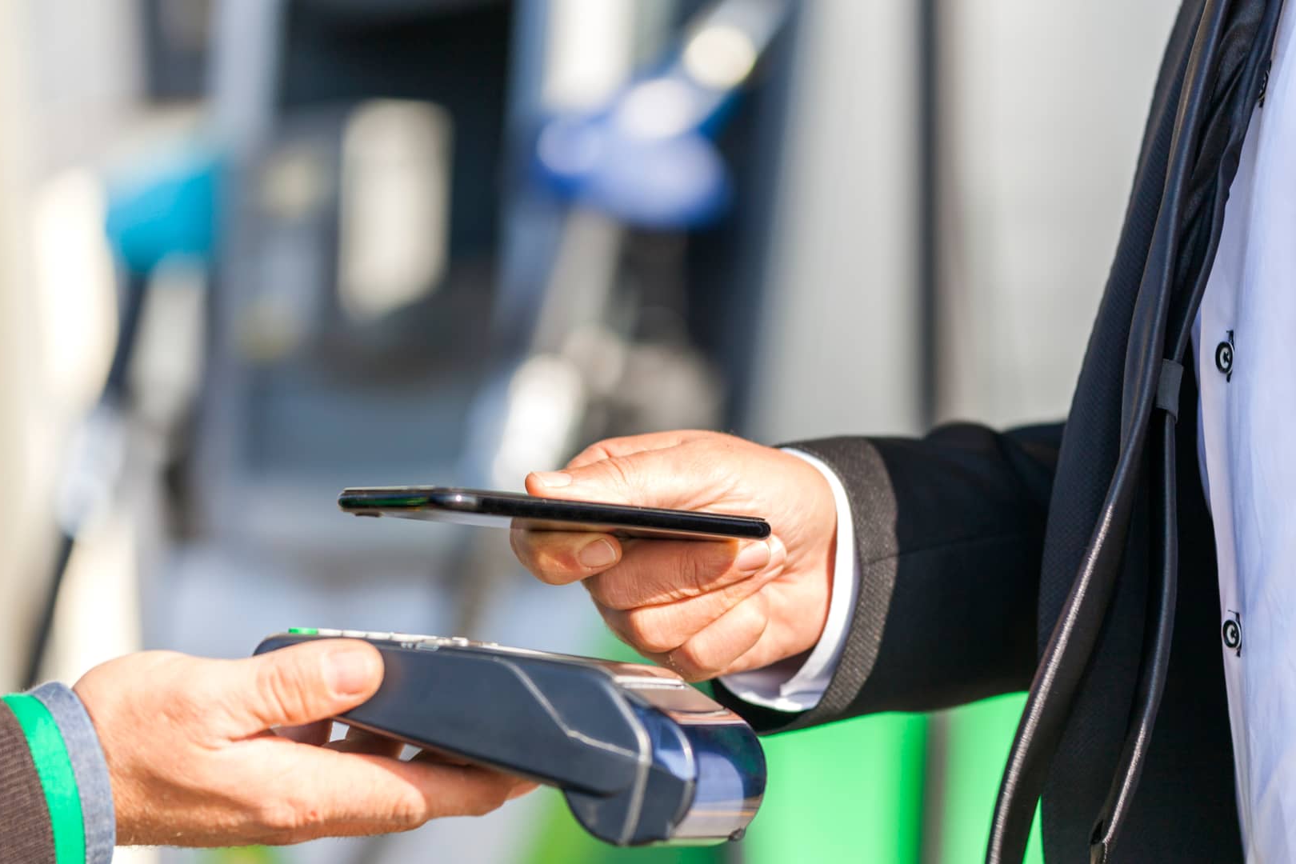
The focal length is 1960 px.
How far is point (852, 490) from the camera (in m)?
0.75
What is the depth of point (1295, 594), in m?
0.62
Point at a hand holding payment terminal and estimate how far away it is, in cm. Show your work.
Pixel: (569, 730)
Opposite edges: (260, 643), (762, 795)
Span in the image = sqrt((762 - 260)^2 + (795 - 643)^2) = 525 px
Physical span: about 15.8 cm
Distance = focal length * physical span / span in the image = 1960 * 15.8 / 525 = 59.0 cm
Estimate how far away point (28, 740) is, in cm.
64.3
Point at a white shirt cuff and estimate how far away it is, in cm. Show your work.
Pixel: (825, 655)
Opposite edges: (782, 707), (843, 486)
Span in the image = sqrt((843 - 782)^2 + (707 - 486)^2) = 229 px
Physical span: about 8.9 cm
Distance = focal length * physical span / span in the image = 1960 * 8.9 / 229 = 76.2 cm
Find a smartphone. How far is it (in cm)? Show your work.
Pixel: (546, 514)
Opposite edges: (340, 495), (770, 532)
Span in the image = sqrt((770 - 340)^2 + (532 - 495)^2) = 432 px
Physical span: about 13.8 cm
Distance = focal length * physical span / span in the image = 1960 * 13.8 / 432 = 62.6 cm
